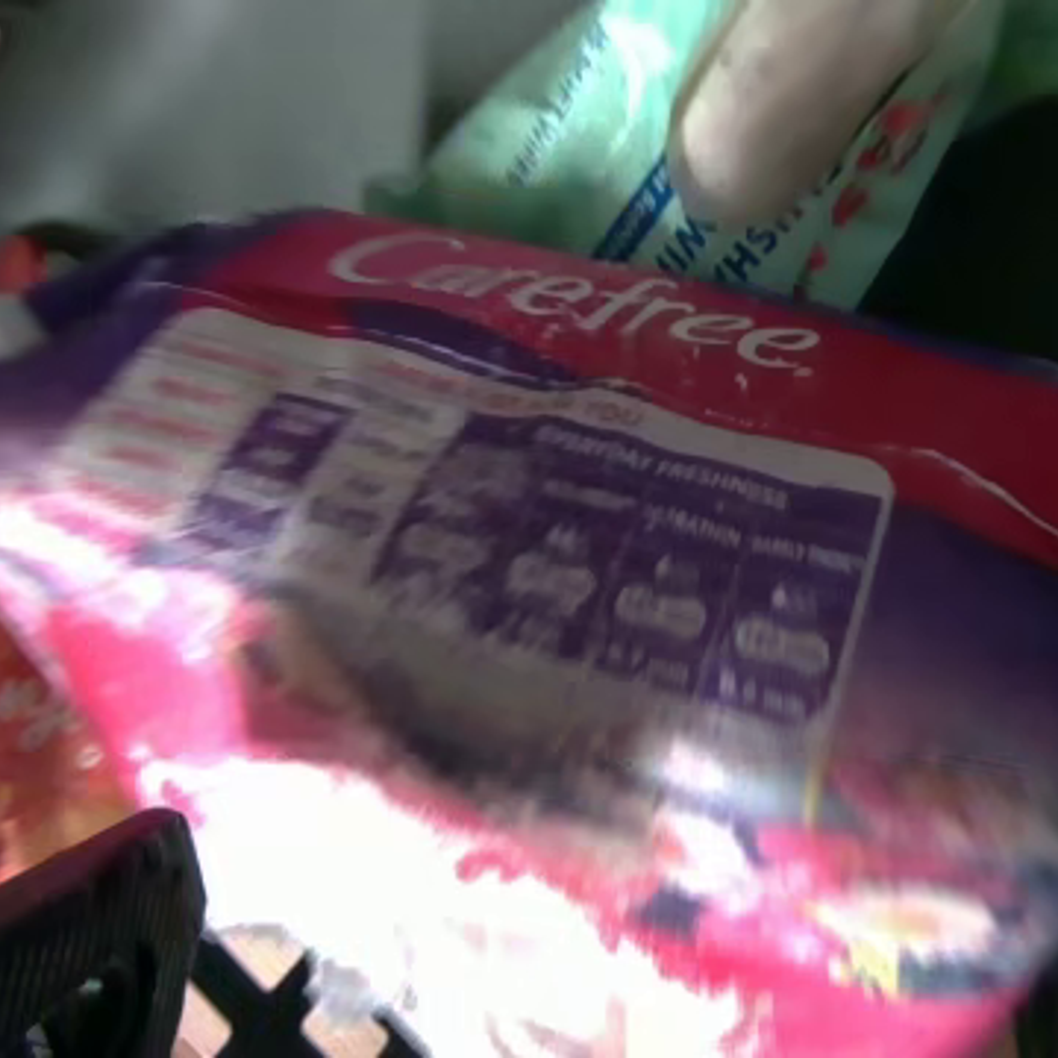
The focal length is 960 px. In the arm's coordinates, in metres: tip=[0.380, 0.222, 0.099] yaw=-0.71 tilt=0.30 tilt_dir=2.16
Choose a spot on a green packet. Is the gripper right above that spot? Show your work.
Green packet: pixel (545, 174)
Spot straight below the gripper: (779, 573)
Gap right in the picture ≈ -0.025 m
Gap up in the picture ≈ 0.064 m
Picture right, in the arm's axes = (cos(yaw), sin(yaw)) = (cos(-0.71), sin(-0.71)) = (0.758, -0.652)
Picture up, in the arm's axes = (-sin(yaw), cos(yaw)) = (0.652, 0.758)
Move = gap right × picture right + gap up × picture up = -0.025 × (0.758, -0.652) + 0.064 × (0.652, 0.758) = (0.023, 0.065) m
New position = tip + move = (0.380, 0.222) + (0.023, 0.065) = (0.403, 0.287) m
Length of the move = √(0.023² + 0.065²) = 0.069 m
Lined up (within 0.02 m)? 0.069 ≥ 0.02, so no
